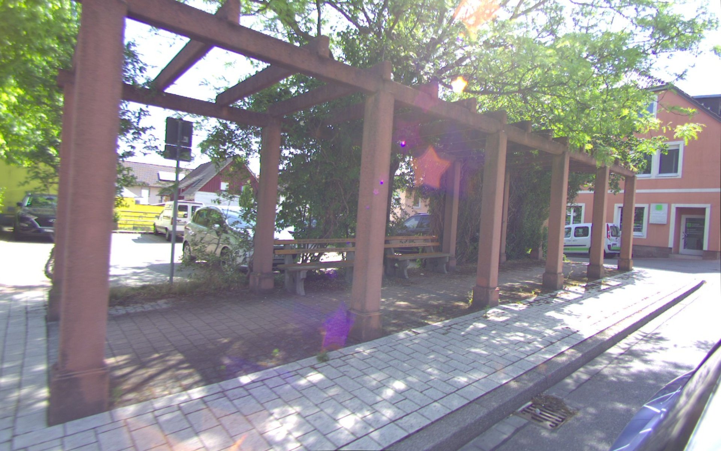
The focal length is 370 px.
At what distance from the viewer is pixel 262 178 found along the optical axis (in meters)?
6.74

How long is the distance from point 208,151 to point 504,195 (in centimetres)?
874

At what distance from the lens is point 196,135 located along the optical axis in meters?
6.11

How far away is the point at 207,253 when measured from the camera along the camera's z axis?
19.9ft

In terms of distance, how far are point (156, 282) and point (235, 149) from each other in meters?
2.28

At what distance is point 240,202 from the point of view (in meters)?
6.43

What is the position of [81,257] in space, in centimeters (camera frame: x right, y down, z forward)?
(-758, 97, 1030)

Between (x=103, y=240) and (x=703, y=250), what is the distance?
2789cm

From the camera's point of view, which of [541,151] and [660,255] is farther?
[660,255]

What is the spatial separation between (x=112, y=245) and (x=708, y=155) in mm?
25880

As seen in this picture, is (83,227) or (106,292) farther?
(83,227)

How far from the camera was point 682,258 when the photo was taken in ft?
57.6

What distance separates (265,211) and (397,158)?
3.42m

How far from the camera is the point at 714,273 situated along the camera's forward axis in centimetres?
1192

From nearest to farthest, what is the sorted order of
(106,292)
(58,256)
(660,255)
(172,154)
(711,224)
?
(106,292), (172,154), (58,256), (711,224), (660,255)

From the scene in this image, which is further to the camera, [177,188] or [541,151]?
[541,151]

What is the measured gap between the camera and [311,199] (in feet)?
22.2

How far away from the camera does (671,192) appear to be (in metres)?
18.3

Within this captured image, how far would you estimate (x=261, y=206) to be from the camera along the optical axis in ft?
22.4

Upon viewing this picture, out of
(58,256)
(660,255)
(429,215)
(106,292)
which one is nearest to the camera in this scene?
(106,292)

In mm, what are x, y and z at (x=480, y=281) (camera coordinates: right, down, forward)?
(2611, 1210, 7805)

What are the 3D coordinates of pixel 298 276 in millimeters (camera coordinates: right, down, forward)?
(-1302, 1205, 8545)

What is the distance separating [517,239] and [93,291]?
1107 centimetres
